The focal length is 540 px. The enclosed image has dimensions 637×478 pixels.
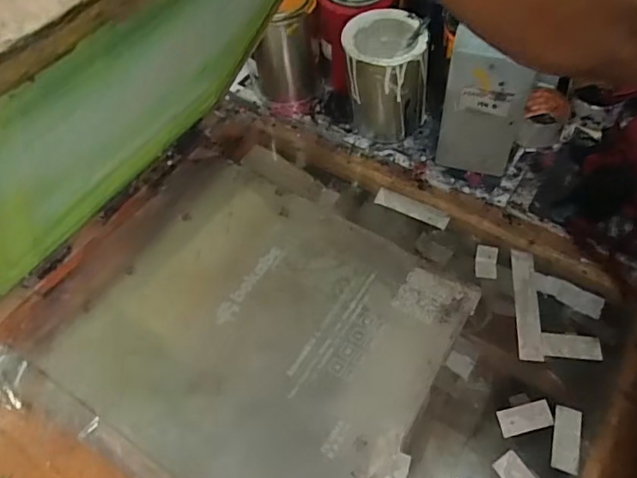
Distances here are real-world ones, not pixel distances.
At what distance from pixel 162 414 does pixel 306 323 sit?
174mm

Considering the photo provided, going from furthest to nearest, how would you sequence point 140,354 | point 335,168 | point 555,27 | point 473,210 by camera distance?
point 335,168 > point 473,210 > point 140,354 > point 555,27

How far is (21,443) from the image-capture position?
0.567 m

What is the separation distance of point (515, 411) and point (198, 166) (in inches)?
19.81

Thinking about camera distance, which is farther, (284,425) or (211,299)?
(211,299)

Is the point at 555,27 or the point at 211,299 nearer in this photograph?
the point at 555,27

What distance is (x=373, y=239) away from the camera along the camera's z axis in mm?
666

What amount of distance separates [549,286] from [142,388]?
0.466m

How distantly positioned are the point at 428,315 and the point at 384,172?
0.218m

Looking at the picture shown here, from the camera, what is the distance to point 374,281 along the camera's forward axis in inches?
24.91

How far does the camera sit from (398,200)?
69.8 cm

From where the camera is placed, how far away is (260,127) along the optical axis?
2.585 feet

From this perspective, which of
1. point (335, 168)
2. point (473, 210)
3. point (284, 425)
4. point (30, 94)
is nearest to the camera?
point (30, 94)

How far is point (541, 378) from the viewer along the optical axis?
56.0 cm

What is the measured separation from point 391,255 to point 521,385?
0.680ft

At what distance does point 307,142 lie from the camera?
0.771 metres

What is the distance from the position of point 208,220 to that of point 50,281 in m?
0.192

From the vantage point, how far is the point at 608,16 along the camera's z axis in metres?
0.312

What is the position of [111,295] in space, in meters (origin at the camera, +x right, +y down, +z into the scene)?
(-0.240, 0.066, 0.657)

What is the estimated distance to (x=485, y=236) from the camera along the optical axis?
2.170ft

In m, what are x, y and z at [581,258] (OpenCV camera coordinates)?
(0.319, 0.024, 0.627)

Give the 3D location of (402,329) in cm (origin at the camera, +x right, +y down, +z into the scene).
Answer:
(9.5, 10.2, 60.2)

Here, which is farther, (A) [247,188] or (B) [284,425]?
(A) [247,188]
